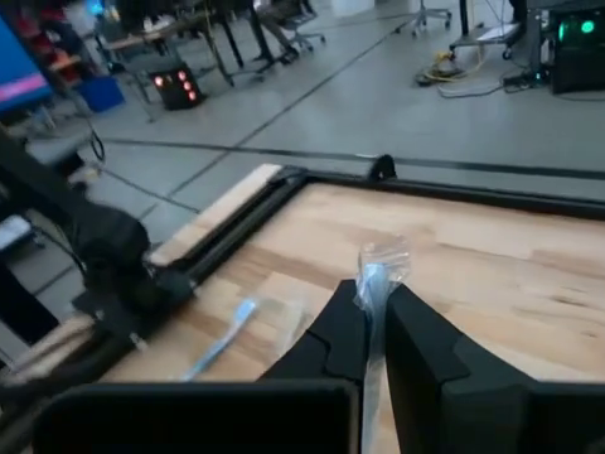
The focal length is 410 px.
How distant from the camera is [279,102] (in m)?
4.266

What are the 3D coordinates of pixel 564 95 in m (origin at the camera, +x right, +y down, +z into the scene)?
(1.748, -0.881, 2.587)

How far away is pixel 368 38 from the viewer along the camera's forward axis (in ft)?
17.318

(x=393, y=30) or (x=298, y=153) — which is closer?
(x=298, y=153)

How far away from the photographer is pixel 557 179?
1.916 metres

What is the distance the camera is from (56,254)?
2.963m

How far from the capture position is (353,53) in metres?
4.958

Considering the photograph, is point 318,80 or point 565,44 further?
point 318,80

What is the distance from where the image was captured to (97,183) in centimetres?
395.5

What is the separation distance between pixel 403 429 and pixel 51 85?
96.1cm

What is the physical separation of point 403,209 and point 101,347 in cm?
48.5

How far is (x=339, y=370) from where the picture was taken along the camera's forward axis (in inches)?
2.42

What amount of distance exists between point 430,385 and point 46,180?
57.2cm

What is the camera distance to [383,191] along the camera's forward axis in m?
0.704

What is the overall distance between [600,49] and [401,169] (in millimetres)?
1469

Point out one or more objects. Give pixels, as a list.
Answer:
- clear-wrapped toothbrush [376, 280]

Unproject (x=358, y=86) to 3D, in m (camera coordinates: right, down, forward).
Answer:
(0.550, -1.365, 3.940)

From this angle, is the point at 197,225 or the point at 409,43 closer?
the point at 197,225
